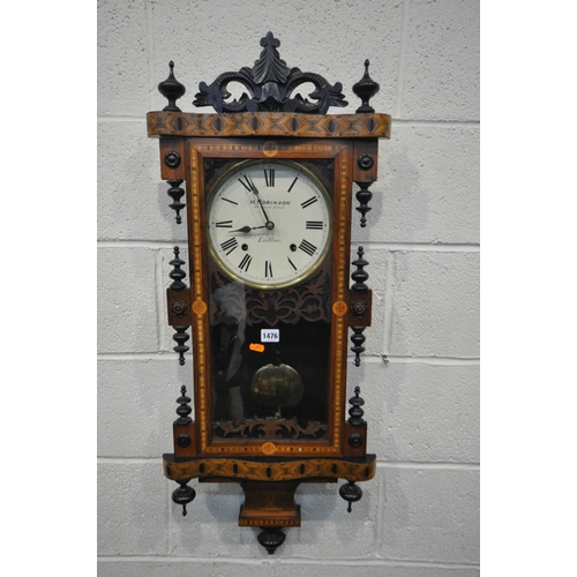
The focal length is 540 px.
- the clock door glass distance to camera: 97.4 centimeters
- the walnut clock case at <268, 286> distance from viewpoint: 97.1 centimeters
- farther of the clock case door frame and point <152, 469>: Point <152, 469>
